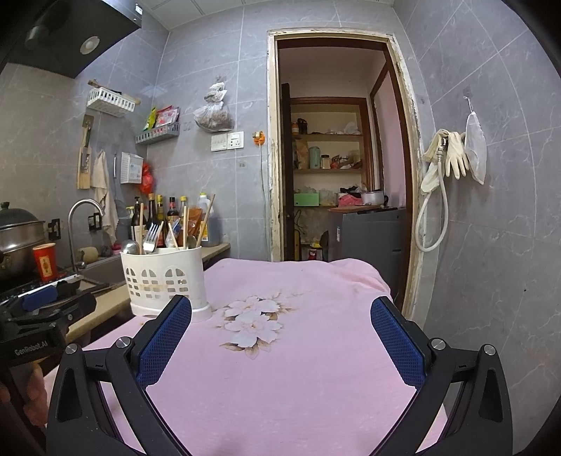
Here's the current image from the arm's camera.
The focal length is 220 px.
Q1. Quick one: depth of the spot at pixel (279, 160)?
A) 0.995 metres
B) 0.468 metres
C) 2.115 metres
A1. A

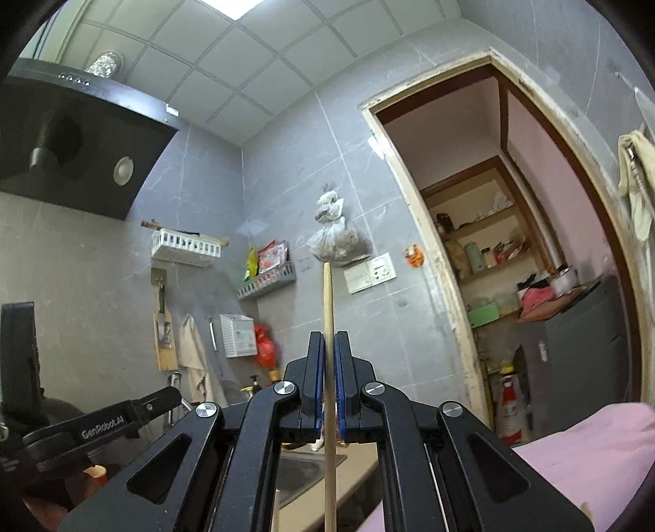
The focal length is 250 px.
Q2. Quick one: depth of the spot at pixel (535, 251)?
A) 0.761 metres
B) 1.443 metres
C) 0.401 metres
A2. B

